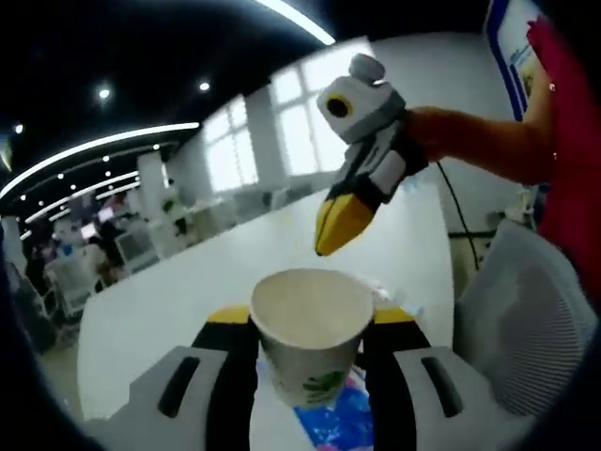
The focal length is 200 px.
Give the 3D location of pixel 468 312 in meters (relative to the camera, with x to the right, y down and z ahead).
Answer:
(0.277, 0.159, 0.236)

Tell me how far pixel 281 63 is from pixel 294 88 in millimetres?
587

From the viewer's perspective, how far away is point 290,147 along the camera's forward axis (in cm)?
291.1

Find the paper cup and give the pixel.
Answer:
[311, 331]

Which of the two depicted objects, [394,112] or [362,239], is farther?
[362,239]

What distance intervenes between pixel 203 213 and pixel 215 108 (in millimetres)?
2351

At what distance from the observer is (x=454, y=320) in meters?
0.27

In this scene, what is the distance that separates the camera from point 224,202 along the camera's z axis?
3039mm

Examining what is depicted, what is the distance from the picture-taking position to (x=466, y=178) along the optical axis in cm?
171.2

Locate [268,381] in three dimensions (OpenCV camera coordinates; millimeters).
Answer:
(-62, 247, 227)

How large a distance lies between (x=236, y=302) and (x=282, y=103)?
3042 millimetres

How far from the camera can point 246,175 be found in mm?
3583

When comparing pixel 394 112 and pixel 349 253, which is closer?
pixel 394 112

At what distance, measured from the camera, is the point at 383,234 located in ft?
2.33

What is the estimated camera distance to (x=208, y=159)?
13.467 ft

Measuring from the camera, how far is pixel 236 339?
0.07m

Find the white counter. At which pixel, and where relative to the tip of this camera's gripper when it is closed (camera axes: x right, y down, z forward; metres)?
(178, 301), offset (-0.387, 0.191, 0.347)

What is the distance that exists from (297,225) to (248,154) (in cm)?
288.6

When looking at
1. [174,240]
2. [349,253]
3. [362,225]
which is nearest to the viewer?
[362,225]
